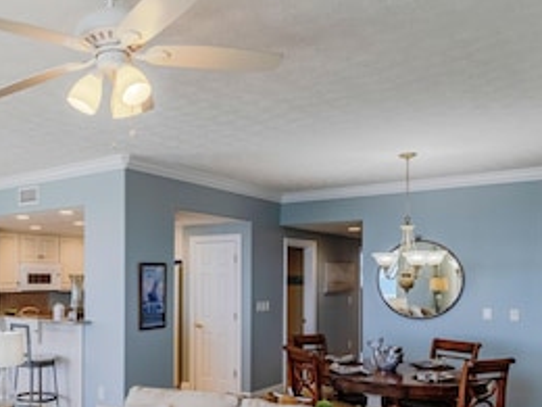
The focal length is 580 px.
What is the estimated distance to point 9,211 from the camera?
20.1ft

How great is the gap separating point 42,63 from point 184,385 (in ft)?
18.2

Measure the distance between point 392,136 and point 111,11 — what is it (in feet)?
10.6

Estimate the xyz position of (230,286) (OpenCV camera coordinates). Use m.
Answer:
(-0.54, 1.07, 7.42)

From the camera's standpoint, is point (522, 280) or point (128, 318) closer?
point (128, 318)

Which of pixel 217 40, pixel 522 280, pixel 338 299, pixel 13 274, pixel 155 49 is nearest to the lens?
pixel 155 49

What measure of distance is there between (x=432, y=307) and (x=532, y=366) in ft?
3.44

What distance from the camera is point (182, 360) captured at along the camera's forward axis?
24.7 ft

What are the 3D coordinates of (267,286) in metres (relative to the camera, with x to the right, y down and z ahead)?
(-0.08, 1.08, 7.56)

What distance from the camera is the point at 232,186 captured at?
6.81m

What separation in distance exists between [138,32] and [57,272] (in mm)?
7527

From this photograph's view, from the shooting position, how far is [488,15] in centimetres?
294

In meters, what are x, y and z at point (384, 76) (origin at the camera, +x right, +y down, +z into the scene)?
(0.56, -0.67, 3.59)

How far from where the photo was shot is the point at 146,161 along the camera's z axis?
5.48 meters

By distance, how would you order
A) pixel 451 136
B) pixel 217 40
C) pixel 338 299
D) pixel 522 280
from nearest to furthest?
pixel 217 40 < pixel 451 136 < pixel 522 280 < pixel 338 299

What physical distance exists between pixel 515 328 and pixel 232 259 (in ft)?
10.1

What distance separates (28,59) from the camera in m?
2.82

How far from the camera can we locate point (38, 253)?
846 cm

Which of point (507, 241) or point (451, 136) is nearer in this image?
point (451, 136)

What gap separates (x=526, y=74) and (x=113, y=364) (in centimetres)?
375

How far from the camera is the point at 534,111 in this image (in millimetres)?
4542

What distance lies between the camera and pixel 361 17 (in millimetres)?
2822

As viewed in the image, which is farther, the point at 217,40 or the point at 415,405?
the point at 415,405
